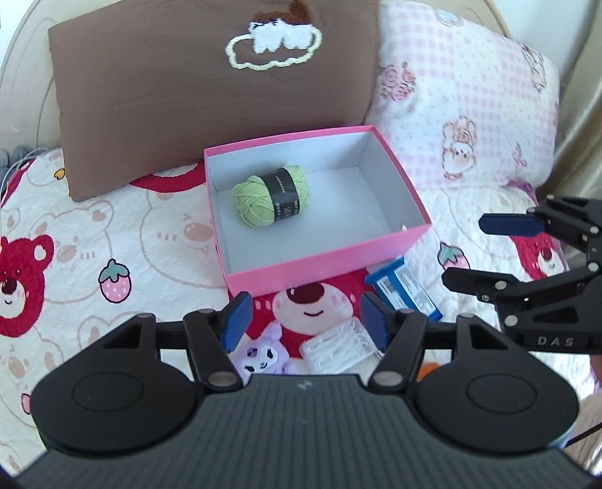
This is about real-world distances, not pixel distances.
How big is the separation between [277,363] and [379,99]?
47.9 centimetres

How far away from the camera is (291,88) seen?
1.390ft

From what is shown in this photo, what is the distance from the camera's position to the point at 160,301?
370mm

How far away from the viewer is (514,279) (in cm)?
12.2

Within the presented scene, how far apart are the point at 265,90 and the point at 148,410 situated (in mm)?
460

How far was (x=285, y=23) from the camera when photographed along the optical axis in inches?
13.91

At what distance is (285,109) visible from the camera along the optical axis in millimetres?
447

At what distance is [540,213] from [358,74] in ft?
1.285

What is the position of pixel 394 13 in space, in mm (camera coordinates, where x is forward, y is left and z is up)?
(380, -166, 401)

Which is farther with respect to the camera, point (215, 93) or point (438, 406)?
point (215, 93)

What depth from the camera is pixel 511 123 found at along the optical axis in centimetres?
48.8

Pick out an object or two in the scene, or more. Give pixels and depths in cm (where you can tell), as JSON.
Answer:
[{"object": "open pink box", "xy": [324, 260], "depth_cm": 34.0}, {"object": "brown pillow", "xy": [211, 87], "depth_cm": 39.3}, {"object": "bed", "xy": [94, 233], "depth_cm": 40.4}, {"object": "blue box", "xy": [405, 292], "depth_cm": 40.3}, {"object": "small purple plush toy", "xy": [260, 354], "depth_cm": 32.5}, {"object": "clear plastic packet", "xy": [339, 344]}]

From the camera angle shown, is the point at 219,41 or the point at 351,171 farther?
the point at 351,171

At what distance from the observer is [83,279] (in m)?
0.361

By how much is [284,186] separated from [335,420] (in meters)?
0.379

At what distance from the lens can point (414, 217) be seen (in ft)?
1.308

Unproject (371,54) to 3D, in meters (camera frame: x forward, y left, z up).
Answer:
(0.417, -0.120, 0.315)

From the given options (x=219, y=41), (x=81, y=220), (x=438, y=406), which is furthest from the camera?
(x=81, y=220)
